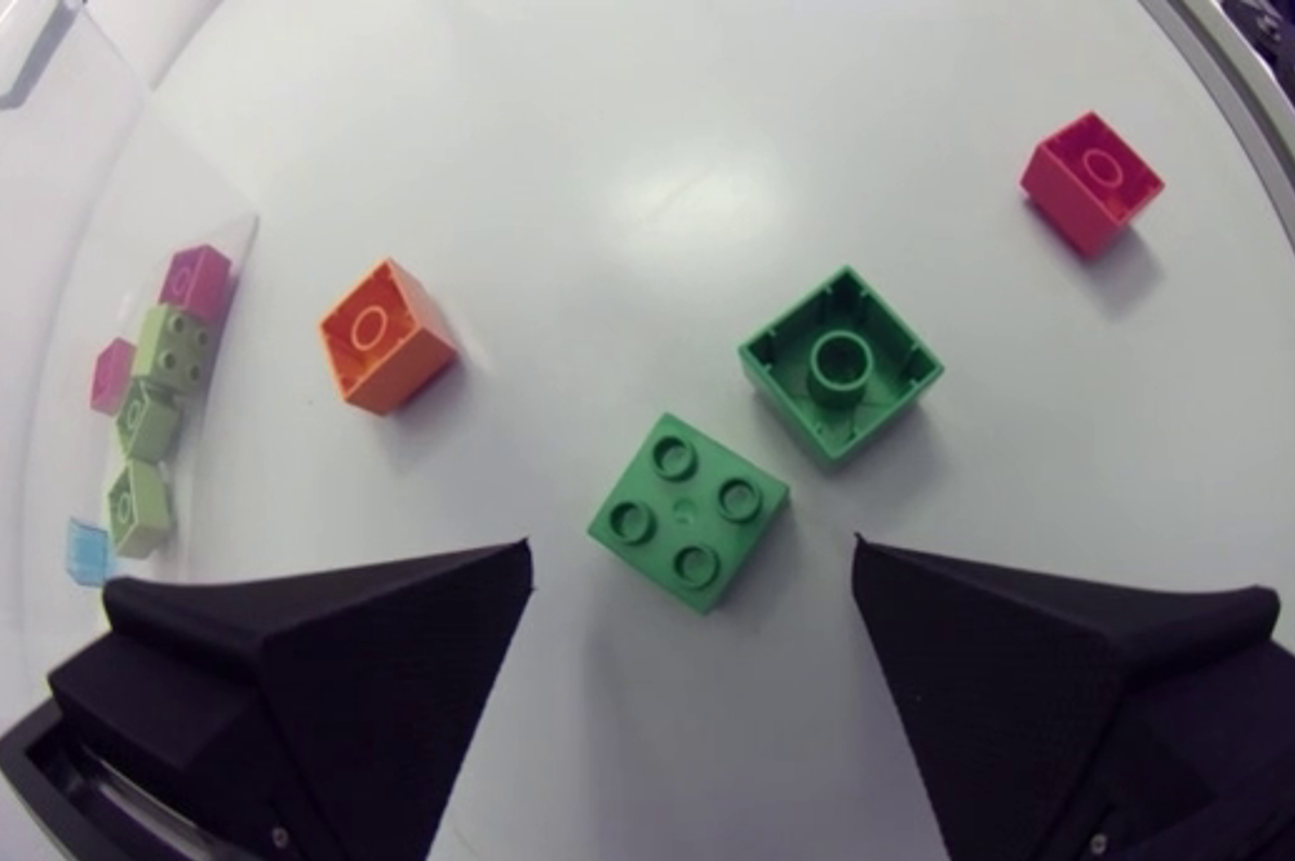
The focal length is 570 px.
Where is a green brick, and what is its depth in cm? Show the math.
Position in the image: (695, 501)
Edge pixels: (627, 472), (750, 554)
Size in pixels = √((750 − 627)² + (554 − 472)²) = 148 px
Actual size ≈ 3.1 cm
Distance from the camera = focal length × actual size / size in pixels = 570 × 3.1 / 148 = 11.9 cm
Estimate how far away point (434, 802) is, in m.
0.06
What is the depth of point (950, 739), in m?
0.07
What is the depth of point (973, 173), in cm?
14.5
